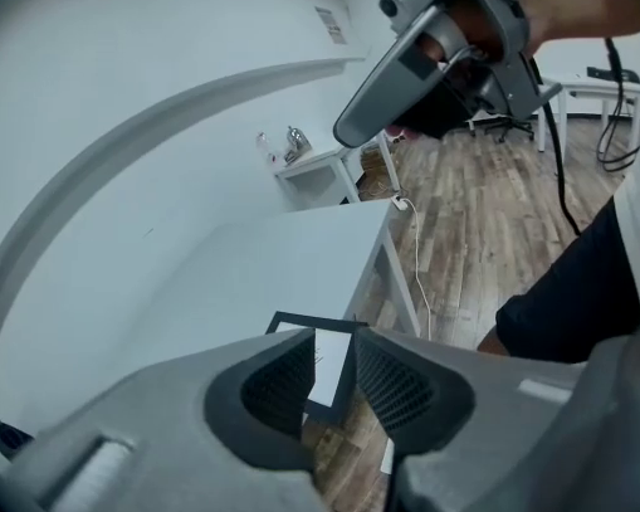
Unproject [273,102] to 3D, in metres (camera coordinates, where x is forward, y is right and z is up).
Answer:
(1.219, -0.397, 1.204)

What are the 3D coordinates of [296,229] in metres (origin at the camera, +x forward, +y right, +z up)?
(0.483, -0.062, 0.068)

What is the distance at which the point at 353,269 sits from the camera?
0.950 feet

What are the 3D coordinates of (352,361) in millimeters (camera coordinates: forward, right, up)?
(198, 35, -119)

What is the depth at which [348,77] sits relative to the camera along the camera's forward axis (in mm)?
1862

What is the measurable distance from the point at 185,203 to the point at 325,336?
1105 millimetres

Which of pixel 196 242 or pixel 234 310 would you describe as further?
pixel 196 242

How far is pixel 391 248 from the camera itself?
44.2cm

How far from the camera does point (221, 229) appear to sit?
918 millimetres

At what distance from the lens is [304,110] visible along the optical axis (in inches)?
56.94

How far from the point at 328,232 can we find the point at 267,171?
3.692ft

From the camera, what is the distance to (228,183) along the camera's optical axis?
109.7 centimetres

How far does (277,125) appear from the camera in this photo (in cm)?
128.1

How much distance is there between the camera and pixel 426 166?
1.75 m

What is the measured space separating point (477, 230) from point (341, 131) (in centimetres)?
128.6

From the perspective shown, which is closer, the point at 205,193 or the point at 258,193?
the point at 205,193

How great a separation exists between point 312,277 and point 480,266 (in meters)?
0.99

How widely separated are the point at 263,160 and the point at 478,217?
1563 millimetres

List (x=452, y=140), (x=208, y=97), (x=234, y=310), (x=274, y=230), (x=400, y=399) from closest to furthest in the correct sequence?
1. (x=400, y=399)
2. (x=234, y=310)
3. (x=274, y=230)
4. (x=208, y=97)
5. (x=452, y=140)

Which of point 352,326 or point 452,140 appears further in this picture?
point 452,140

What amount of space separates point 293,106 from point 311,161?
79.8 centimetres

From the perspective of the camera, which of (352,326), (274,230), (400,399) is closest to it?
(400,399)

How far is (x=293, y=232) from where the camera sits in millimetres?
482
